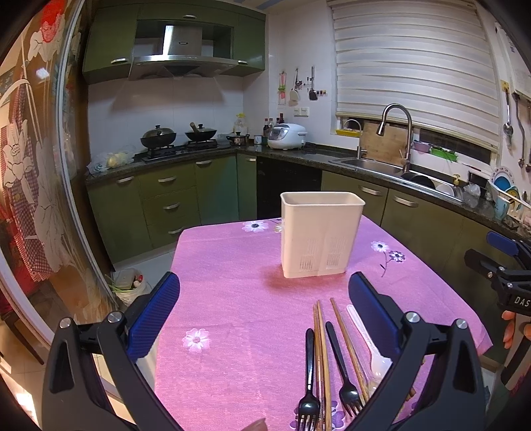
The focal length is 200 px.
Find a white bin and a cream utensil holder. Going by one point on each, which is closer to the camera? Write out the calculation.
White bin: pixel (129, 287), depth ≈ 99.1 cm
Cream utensil holder: pixel (320, 233), depth ≈ 34.3 cm
Comparison: 34.3 < 99.1
Answer: cream utensil holder
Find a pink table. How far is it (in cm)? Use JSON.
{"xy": [232, 298], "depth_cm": 34.0}
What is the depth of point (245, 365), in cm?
22.4
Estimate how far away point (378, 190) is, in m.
0.89
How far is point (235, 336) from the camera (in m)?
0.27
